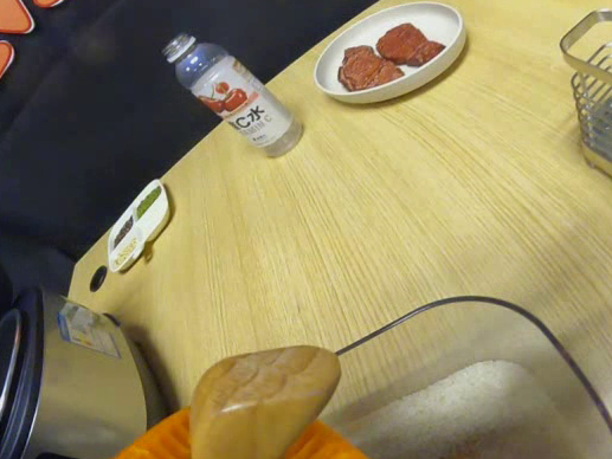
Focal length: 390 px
At what distance from the camera does the wooden spoon at (261, 414) appear in cm?
Answer: Approx. 8.3 centimetres
In this picture, how far from the camera is the spot at pixel (255, 344) in cm?
Answer: Approx. 32.5 centimetres
Which of these two is further from the camera: the spot at pixel (201, 443), the spot at pixel (12, 377)?
Answer: The spot at pixel (12, 377)
So how far away from us is the spot at pixel (198, 36) in this picture in cm?
Answer: Approx. 56.0 centimetres
In this picture, how far from the camera is the spot at pixel (185, 181) in cm?
Answer: Approx. 61.9 centimetres
